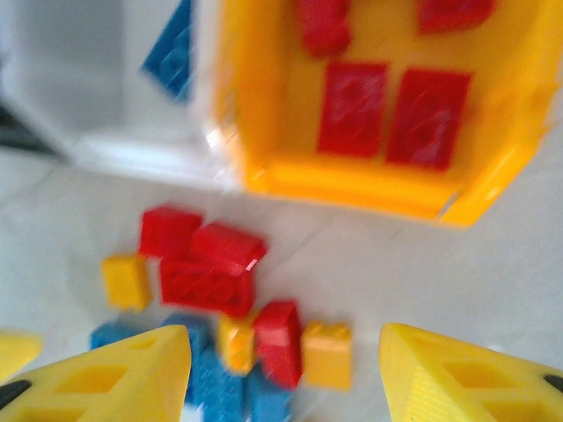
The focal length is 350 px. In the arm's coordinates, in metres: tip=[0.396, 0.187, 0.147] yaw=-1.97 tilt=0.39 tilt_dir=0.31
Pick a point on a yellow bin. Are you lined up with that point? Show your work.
Yellow bin: pixel (352, 180)
Going straight down, the gripper lands at: (336, 232)
Offset right in the picture ≈ 0.012 m
Offset up in the picture ≈ 0.036 m
Picture right, in the arm's axes = (cos(yaw), sin(yaw)) = (cos(-1.97), sin(-1.97)) = (-0.389, -0.921)
Picture up, in the arm's axes = (-sin(yaw), cos(yaw)) = (0.921, -0.389)
Move = offset right × picture right + offset up × picture up = 0.012 × (-0.389, -0.921) + 0.036 × (0.921, -0.389) = (0.028, -0.025) m
Target = tip + move = (0.396, 0.187) + (0.028, -0.025) = (0.424, 0.162) m
Distance to move = √(0.028² + (-0.025)²) = 0.038 m
Lined up (within 0.02 m)? 0.038 ≥ 0.02, so no
